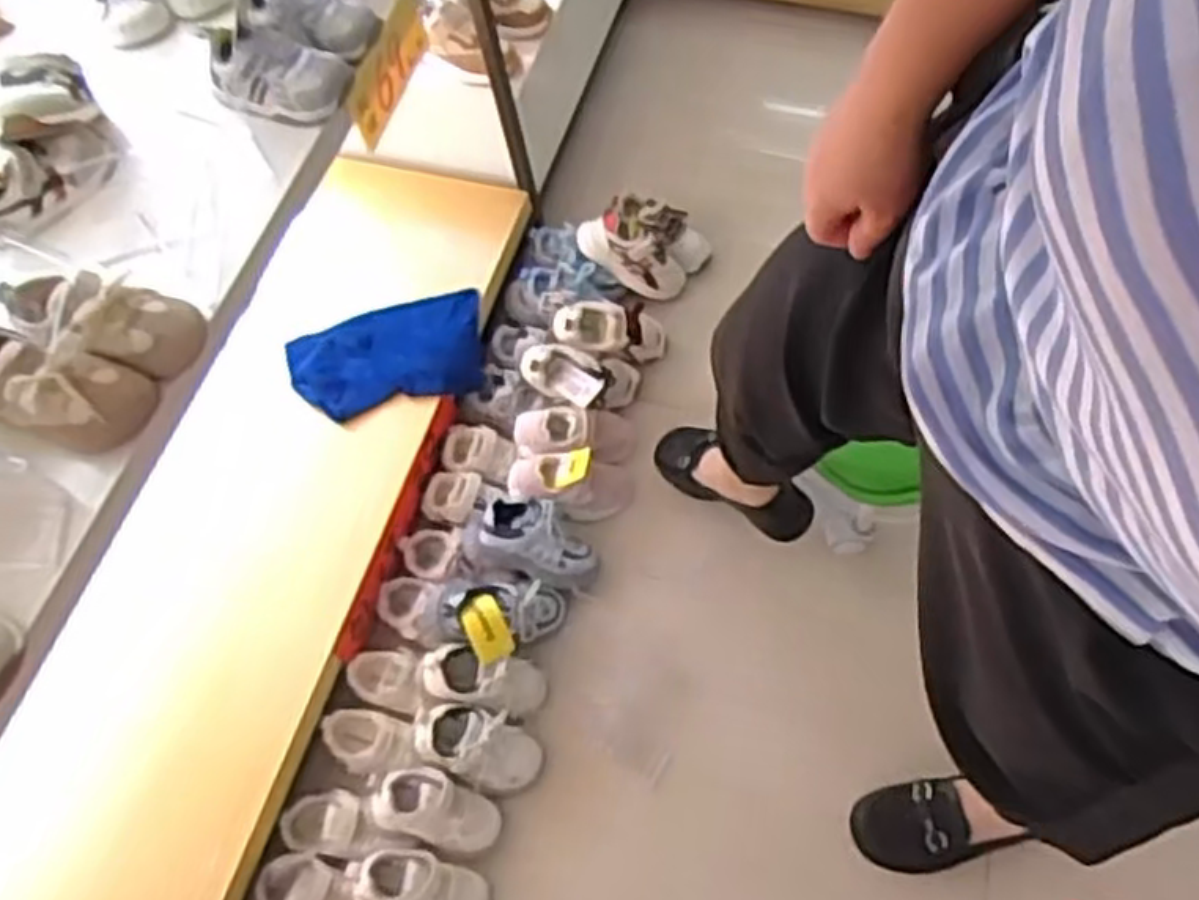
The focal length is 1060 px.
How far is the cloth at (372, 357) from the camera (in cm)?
141.7
